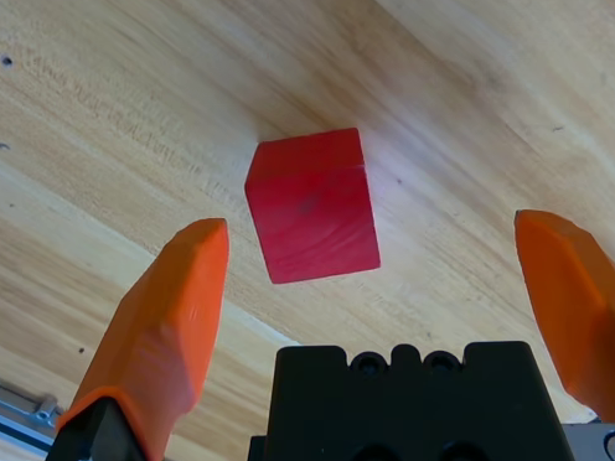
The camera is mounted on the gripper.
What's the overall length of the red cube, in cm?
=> 5.3 centimeters
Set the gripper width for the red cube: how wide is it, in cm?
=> 3.7 centimeters
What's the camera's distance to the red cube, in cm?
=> 15.4 centimeters
